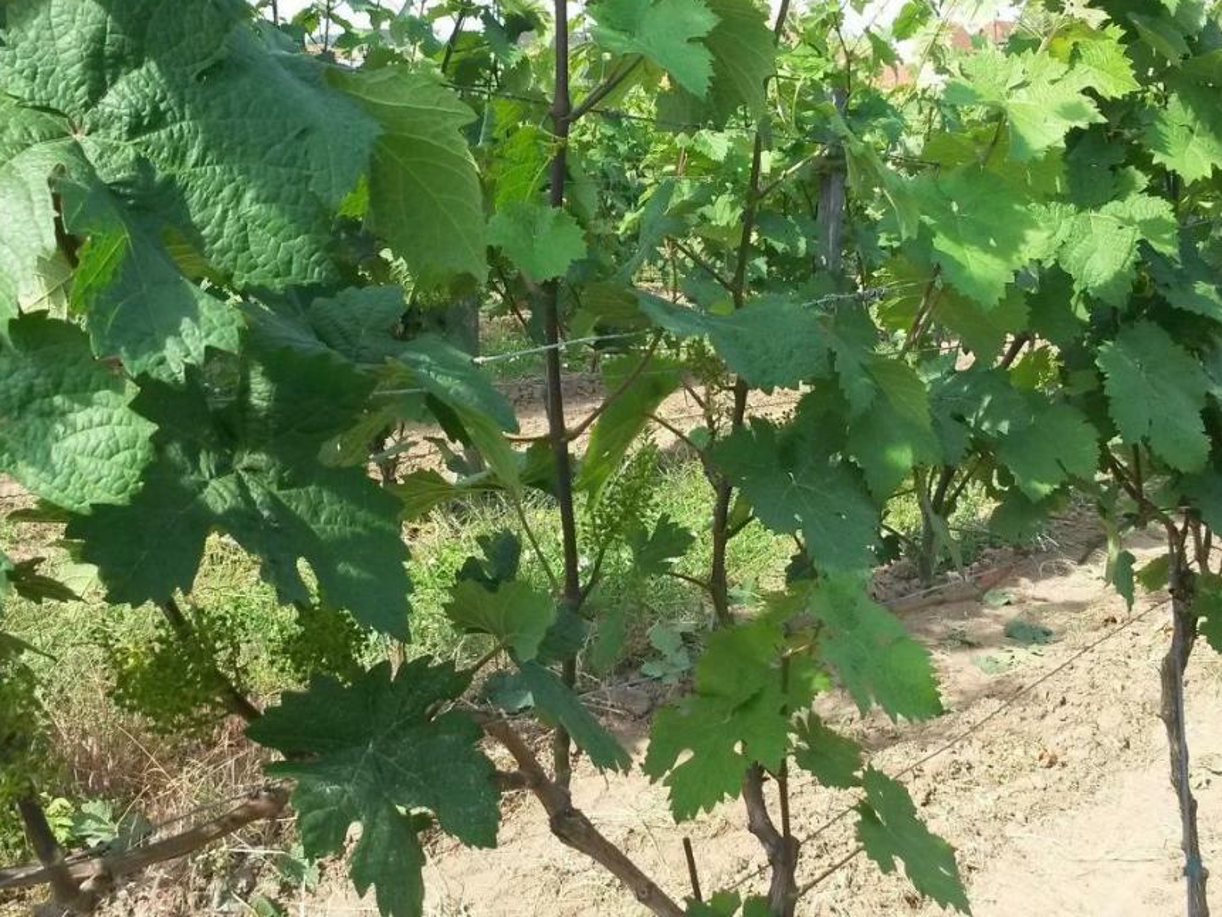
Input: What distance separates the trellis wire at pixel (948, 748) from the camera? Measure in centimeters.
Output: It's roughly 167.3 centimeters from the lens.
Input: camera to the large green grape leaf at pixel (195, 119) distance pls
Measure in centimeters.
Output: Close to 62.4 centimeters.
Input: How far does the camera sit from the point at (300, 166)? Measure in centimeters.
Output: I'd say 62.3 centimeters.
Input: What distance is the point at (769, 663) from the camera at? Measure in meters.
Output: About 0.857 meters.
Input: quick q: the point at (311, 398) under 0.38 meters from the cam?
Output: No
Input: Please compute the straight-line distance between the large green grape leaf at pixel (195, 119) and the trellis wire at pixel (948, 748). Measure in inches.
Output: Around 48.9 inches, point to point.
